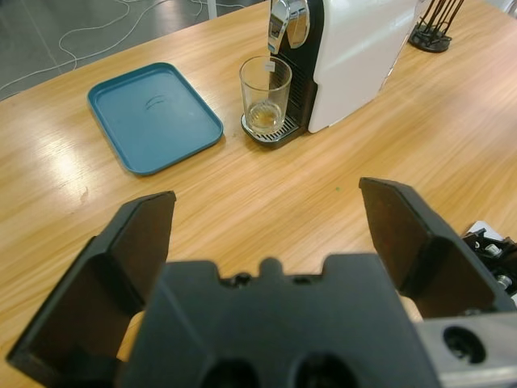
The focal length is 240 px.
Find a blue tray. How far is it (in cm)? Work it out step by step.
Position in the image: (155, 120)
Opposite edges: (108, 138), (196, 93)
Size in pixels = sqrt((196 - 108)**2 + (138 - 93)**2) = 99 px
Physical size ~ 17.1 cm
Depth = focal length * physical size / size in pixels = 240 * 17.1 / 99 = 41.5 cm
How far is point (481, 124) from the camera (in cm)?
45.4
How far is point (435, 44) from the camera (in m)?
0.553
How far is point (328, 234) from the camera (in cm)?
34.2
